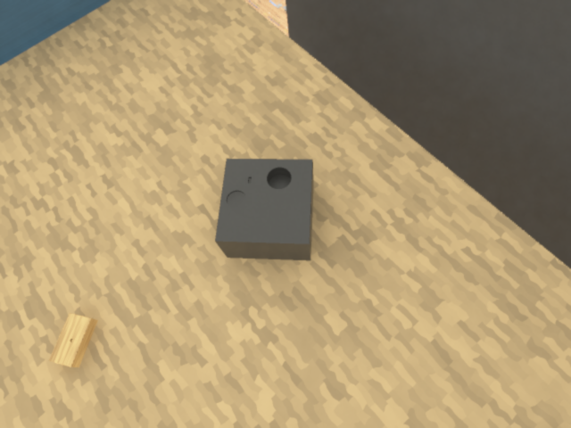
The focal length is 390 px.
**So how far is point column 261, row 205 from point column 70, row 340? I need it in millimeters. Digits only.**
308

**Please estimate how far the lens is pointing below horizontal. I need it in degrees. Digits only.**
66

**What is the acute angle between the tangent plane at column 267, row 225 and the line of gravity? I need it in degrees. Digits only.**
90

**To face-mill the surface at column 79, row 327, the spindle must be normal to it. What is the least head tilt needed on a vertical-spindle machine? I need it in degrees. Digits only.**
0

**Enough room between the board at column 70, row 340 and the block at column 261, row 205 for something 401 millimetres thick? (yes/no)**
No

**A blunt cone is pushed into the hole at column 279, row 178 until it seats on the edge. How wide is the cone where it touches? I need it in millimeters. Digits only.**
33

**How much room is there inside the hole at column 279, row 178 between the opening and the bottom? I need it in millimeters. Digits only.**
20

